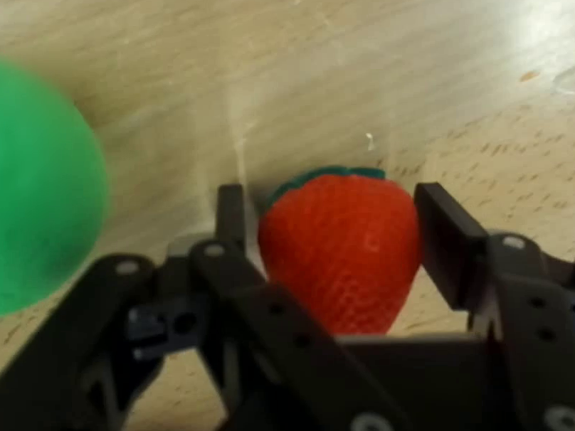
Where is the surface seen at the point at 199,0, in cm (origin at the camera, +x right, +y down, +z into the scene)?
(-2.5, -6.2, 14.7)

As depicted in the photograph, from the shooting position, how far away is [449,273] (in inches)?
5.50

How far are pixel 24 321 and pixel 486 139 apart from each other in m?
0.164

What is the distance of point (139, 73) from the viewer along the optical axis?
15.1cm

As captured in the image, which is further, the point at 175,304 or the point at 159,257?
the point at 159,257

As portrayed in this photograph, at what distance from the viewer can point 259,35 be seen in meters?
0.152

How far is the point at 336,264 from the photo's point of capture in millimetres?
133

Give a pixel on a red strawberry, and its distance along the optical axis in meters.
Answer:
[343, 258], 0.134 meters

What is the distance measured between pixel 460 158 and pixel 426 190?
2.8cm

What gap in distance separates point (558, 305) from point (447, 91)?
0.090m

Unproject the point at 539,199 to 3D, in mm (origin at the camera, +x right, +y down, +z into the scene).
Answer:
(86, -6, 185)

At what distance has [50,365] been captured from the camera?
8.4 cm

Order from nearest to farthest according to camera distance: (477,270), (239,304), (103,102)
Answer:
(239,304) → (477,270) → (103,102)

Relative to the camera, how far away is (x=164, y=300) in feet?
0.354

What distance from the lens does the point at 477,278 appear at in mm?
123

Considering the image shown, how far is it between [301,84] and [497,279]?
8.4cm

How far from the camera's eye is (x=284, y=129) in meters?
0.163

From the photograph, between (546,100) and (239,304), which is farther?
(546,100)
